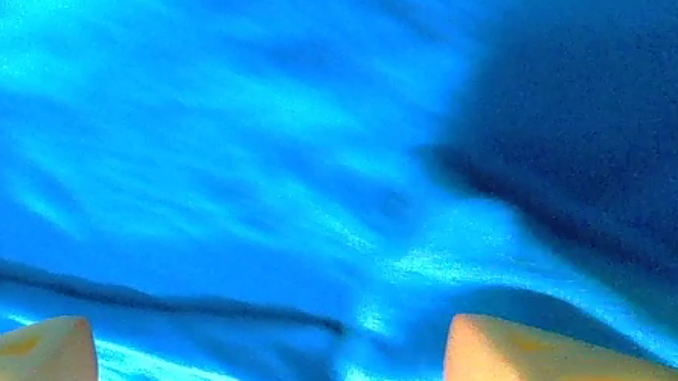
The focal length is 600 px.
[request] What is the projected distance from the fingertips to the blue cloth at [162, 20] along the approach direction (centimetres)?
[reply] 7.9 centimetres
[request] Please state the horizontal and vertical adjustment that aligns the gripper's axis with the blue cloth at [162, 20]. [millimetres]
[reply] left 27 millimetres, up 29 millimetres
